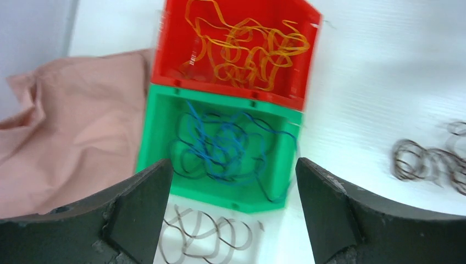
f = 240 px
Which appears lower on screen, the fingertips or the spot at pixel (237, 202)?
the spot at pixel (237, 202)
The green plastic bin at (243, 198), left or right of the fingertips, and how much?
1.0 centimeters to the right
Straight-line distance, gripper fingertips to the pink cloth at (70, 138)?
33.1 centimeters
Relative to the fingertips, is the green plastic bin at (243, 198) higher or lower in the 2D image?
lower
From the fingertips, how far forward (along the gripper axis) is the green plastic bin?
3.5 centimeters
